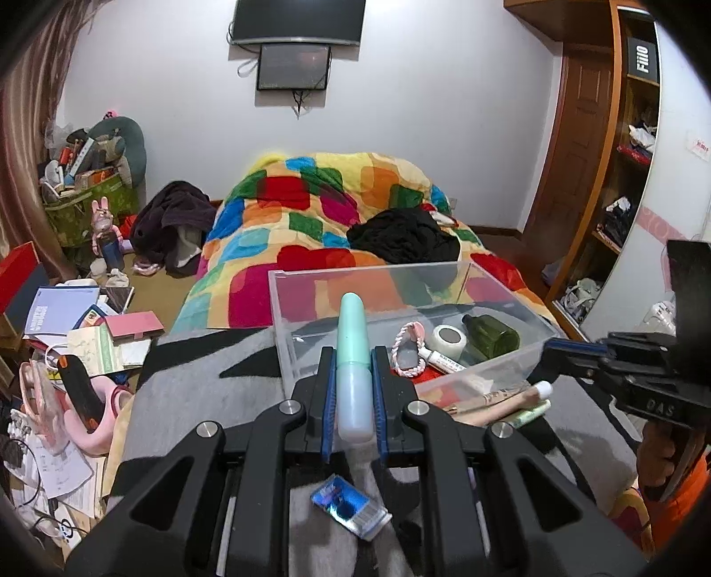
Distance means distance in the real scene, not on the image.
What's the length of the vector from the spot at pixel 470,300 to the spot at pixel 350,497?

They're about 28.5cm apart.

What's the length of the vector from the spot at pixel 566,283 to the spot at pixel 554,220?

They're about 85.9cm apart.

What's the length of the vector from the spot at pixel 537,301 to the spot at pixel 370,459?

They're about 63.9cm apart.

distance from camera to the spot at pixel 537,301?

Roughly 60.6cm from the viewpoint.

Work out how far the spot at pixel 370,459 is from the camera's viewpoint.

Around 18.1cm.

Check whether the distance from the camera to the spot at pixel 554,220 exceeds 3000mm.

No.

